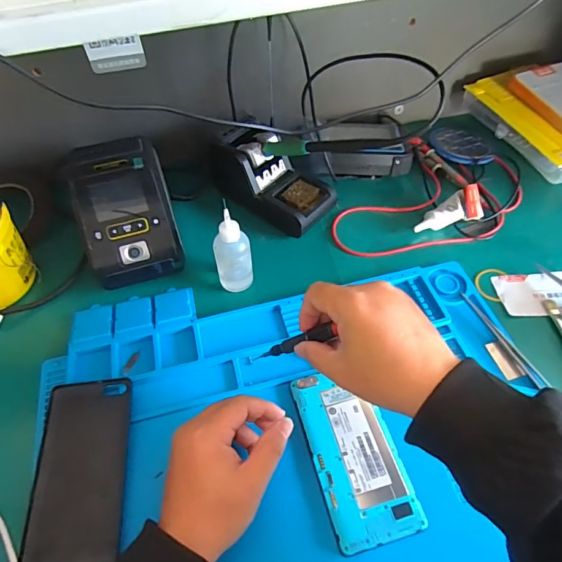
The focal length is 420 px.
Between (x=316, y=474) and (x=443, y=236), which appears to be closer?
(x=316, y=474)

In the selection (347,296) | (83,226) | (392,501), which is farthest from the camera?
(83,226)

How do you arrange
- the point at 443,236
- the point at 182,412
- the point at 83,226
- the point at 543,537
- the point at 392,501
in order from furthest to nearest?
the point at 443,236 > the point at 83,226 > the point at 182,412 > the point at 392,501 > the point at 543,537

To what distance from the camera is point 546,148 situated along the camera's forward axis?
504mm

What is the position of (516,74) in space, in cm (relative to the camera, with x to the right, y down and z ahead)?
(31.7, -27.8, 56.1)

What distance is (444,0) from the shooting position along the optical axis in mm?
503

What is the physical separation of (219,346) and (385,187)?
31.3 centimetres

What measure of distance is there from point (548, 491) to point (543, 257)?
35.4cm

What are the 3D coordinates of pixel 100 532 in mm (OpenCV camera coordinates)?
(-137, 190, 315)

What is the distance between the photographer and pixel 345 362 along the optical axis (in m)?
0.27

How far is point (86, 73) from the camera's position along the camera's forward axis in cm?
47.7

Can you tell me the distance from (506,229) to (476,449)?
35.9 cm

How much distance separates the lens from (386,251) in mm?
493

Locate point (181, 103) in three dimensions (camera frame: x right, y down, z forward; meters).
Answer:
(-0.125, -0.223, 0.522)

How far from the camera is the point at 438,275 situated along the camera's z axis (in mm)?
459

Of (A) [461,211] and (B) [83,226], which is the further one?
(A) [461,211]

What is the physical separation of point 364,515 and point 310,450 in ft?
0.20

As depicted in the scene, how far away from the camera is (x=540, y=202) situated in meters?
0.53

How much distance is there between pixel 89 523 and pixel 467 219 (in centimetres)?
48.8

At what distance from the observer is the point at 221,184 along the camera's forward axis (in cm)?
53.2

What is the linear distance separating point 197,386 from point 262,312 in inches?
3.93

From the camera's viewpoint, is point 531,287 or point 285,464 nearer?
point 285,464

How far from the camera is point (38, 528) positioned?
0.32 m
